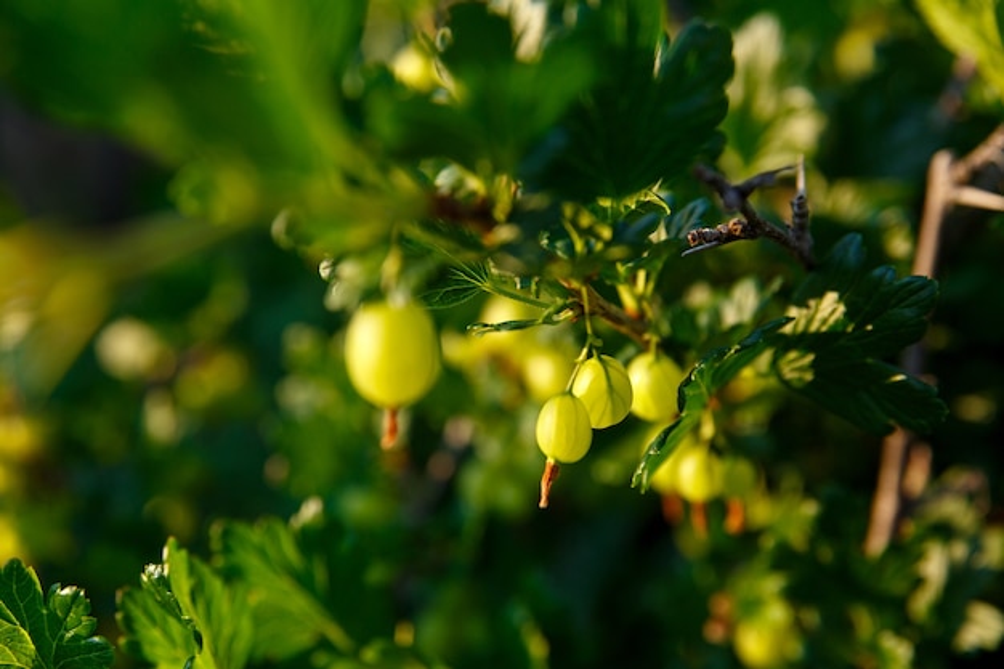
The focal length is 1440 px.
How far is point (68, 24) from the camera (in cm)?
19.6
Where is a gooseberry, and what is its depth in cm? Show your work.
Location: (562, 437)
Edges: (544, 507), (571, 395)
Span in pixels = √((571 - 544)² + (507 - 395)²) = 115 px
Physical span ≈ 1.9 cm
Distance = focal length × physical span / span in pixels = 1440 × 1.9 / 115 = 23.8 cm
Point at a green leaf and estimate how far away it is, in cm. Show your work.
Location: (858, 342)
Edges: (829, 254), (889, 430)
Span in pixels = √((889 - 829)² + (430 - 254)²) = 186 px
Physical span ≈ 3.3 cm
Distance = focal length × physical span / span in pixels = 1440 × 3.3 / 186 = 25.5 cm
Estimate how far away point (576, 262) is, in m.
0.229
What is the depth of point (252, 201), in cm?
20.1
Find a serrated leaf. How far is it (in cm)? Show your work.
Location: (639, 106)
Edges: (568, 196), (700, 23)
Span in pixels = √((700 - 568)² + (196 - 23)²) = 218 px
Physical span ≈ 3.6 cm
Distance = focal length × physical span / span in pixels = 1440 × 3.6 / 218 = 23.8 cm
